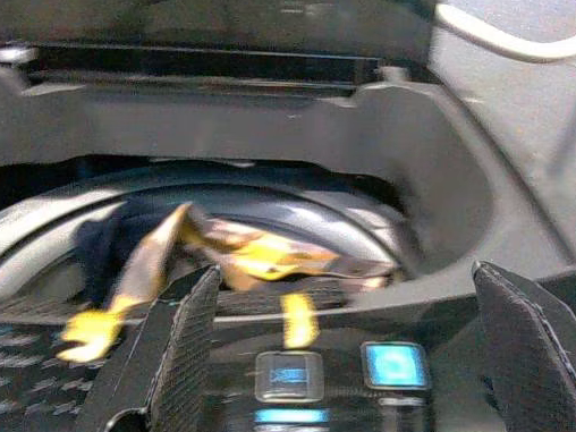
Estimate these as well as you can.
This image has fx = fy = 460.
**Question:** Is the clothes located at [250, 253] less than 0.98 meters away from where the picture was taken?
**Answer:** Yes

**Question:** Estimate the distance between the camera and point [145, 391].
**Answer:** 0.069 meters

**Question:** Quick check: how far is the clothes located at [250, 253] from point [30, 236]?
**Answer:** 0.213 meters

